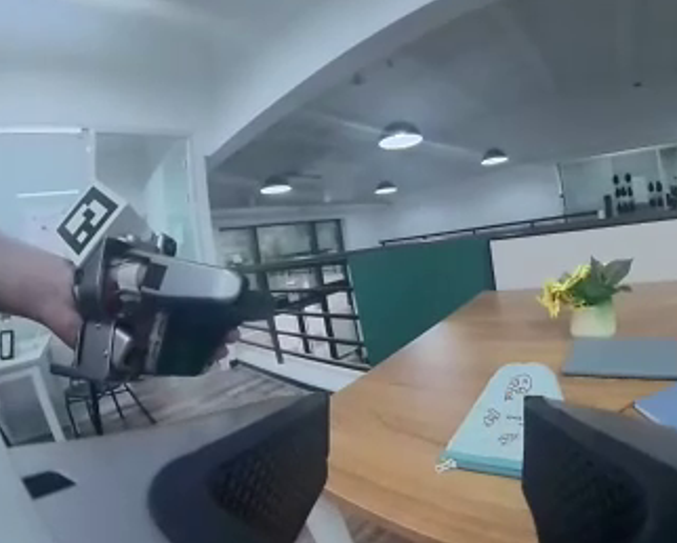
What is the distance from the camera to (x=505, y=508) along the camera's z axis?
0.864 ft

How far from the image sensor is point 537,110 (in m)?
4.11

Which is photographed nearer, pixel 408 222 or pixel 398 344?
pixel 398 344

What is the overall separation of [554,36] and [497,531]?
4296 mm

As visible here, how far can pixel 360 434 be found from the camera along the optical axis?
48.6 cm

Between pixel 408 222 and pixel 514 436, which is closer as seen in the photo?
pixel 514 436

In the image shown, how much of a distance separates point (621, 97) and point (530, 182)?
212.7 centimetres

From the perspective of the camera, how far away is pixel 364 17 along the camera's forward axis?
1.51m

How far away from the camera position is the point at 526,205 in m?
4.68

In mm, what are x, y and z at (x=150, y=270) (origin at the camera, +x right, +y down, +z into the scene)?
(-146, 1, 242)

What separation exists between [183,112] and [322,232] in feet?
11.52

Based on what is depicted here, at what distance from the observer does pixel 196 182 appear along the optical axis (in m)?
3.16

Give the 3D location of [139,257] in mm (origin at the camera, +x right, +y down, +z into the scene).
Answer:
(-157, -8, 245)

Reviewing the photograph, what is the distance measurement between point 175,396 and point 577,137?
6.26 m

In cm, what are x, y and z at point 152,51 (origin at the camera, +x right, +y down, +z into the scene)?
(-187.3, -197.3, 254.0)

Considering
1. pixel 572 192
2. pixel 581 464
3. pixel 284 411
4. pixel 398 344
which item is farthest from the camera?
pixel 572 192

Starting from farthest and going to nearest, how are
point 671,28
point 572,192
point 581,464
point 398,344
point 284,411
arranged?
point 572,192 > point 671,28 > point 398,344 > point 284,411 > point 581,464

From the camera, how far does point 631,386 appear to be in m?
0.34

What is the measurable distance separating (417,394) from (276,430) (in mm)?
542

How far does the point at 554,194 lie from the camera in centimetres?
444.8

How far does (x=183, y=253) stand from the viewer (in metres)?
3.37

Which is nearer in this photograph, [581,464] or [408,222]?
[581,464]

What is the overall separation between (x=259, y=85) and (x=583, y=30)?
3.55m
